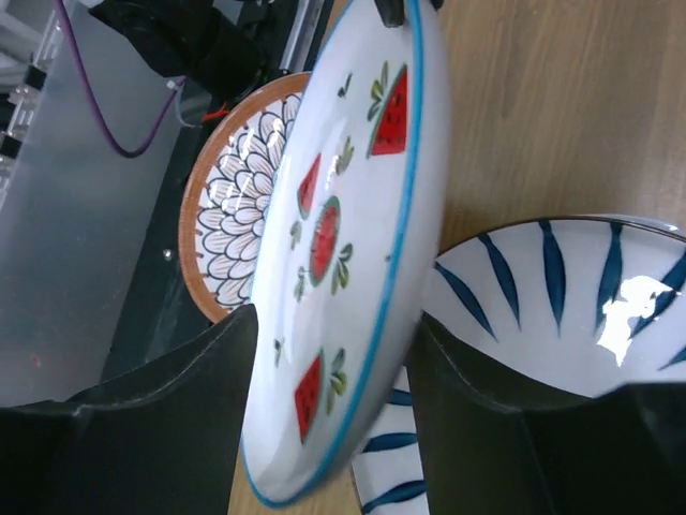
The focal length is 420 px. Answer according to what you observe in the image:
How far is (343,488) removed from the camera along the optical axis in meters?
0.275

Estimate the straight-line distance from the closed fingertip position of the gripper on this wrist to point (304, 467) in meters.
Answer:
0.052

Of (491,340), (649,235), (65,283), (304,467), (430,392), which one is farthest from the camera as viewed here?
(65,283)

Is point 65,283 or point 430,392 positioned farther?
point 65,283

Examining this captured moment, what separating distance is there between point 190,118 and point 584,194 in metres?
0.384

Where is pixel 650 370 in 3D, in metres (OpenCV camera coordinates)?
(0.130, 0.047, 0.178)

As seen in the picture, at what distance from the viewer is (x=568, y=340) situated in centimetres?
19.5

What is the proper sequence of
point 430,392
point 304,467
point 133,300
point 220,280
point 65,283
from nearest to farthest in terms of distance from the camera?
point 430,392 → point 304,467 → point 220,280 → point 133,300 → point 65,283

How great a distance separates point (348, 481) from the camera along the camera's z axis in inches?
10.82

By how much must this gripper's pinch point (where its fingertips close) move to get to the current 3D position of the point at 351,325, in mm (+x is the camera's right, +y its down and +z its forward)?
(8, 2, -9)

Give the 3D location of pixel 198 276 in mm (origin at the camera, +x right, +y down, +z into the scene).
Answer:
(-120, 13, 343)

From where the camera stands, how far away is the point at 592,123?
0.819 feet

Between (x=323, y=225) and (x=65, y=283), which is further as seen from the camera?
(x=65, y=283)

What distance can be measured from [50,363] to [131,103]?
1.051 ft

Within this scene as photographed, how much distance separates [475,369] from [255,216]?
29.5 cm

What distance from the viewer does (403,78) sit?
0.448 feet

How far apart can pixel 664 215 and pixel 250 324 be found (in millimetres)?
223

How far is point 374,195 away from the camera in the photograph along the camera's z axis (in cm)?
14.5

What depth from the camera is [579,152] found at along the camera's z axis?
250mm

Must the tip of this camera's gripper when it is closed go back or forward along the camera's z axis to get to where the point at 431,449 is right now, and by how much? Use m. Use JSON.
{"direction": "back", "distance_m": 0.050}

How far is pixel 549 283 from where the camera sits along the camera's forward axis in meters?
0.202

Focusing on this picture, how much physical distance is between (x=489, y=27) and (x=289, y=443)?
11.81 inches

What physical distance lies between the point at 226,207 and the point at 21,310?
1.168ft

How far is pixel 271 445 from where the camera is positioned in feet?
0.585

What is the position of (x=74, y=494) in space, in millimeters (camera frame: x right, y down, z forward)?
(-35, 30, 54)

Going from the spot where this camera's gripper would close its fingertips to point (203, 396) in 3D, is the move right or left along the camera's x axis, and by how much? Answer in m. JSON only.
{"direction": "left", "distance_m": 0.025}
